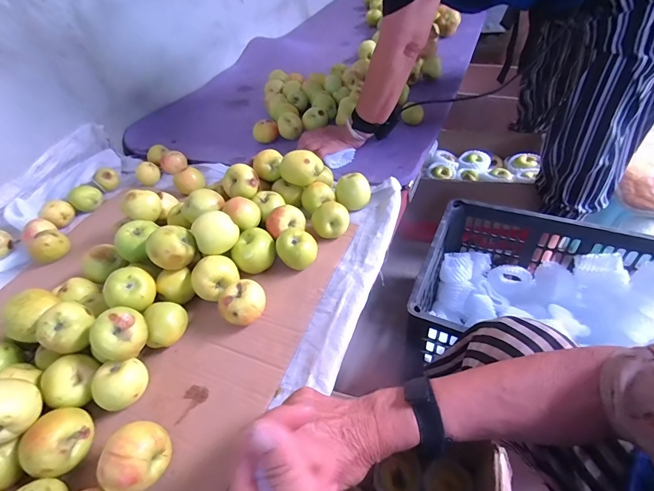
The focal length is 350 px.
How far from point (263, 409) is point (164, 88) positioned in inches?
39.09

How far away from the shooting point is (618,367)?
273 mm

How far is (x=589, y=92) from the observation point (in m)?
0.666

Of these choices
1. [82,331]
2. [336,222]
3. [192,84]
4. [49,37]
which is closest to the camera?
[82,331]

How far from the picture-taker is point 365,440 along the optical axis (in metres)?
0.302

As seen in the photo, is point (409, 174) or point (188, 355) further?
point (409, 174)

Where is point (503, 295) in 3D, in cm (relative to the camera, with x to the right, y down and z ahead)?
(41.2, 11.5, 81.1)

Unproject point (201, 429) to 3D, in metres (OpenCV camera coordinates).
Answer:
(-0.145, 0.213, 0.403)

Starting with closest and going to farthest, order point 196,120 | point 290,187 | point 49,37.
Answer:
1. point 290,187
2. point 49,37
3. point 196,120

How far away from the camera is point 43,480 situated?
1.158 ft

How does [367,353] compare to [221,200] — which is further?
[367,353]

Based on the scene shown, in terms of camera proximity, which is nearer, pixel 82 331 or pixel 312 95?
pixel 82 331

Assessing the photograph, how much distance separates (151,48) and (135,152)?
0.315 meters

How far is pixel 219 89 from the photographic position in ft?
3.708

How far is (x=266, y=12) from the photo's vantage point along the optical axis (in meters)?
1.320

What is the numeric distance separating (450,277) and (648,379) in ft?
1.864

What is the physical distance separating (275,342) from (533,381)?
0.978ft

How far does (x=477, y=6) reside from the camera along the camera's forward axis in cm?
66.3

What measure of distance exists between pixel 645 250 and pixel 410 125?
52.9 centimetres

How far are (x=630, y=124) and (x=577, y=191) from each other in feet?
0.496

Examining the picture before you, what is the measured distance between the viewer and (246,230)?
0.552 meters

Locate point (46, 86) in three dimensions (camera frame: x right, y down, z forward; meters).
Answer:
(-0.617, -0.349, 0.766)

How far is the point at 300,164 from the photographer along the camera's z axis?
60.1 cm
